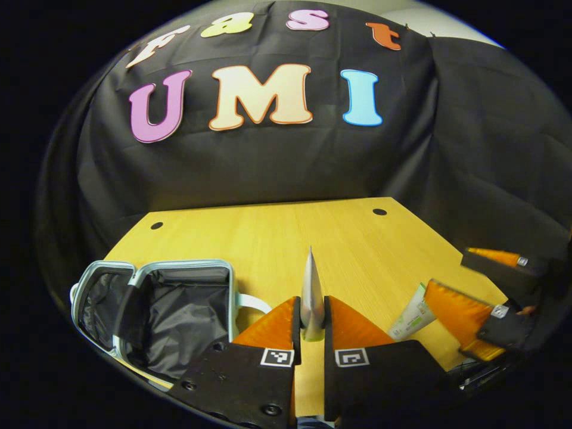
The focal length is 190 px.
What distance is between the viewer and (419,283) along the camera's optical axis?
12.17 inches

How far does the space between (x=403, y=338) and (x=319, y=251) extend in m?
0.30

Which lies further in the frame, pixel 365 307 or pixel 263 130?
pixel 263 130

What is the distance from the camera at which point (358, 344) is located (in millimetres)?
68

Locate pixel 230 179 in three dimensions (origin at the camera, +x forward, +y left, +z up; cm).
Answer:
(66.9, 20.7, 14.6)

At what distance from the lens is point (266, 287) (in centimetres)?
35.7

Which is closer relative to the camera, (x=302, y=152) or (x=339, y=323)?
(x=339, y=323)

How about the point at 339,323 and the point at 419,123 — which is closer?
the point at 339,323

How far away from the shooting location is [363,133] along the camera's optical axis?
23.57 inches

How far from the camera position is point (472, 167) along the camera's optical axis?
516 mm

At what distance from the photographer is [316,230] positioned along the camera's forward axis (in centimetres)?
54.1

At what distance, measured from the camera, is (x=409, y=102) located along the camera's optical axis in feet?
1.69

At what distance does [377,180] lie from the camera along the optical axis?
2.334ft

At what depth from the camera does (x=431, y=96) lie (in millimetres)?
469

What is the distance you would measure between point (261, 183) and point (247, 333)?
63.8cm

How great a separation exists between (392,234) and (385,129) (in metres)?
0.46

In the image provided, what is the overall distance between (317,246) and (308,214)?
7.44 inches

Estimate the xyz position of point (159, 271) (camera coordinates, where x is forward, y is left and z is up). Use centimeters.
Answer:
(31.9, 27.0, -13.1)

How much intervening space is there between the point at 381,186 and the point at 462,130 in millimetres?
519

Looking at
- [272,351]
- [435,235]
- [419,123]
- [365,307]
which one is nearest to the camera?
[272,351]

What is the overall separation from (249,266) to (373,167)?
61.2cm

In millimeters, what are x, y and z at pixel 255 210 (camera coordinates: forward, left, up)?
(679, 109, 16)

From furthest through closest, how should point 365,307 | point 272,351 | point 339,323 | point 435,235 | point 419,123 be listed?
1. point 419,123
2. point 435,235
3. point 365,307
4. point 339,323
5. point 272,351
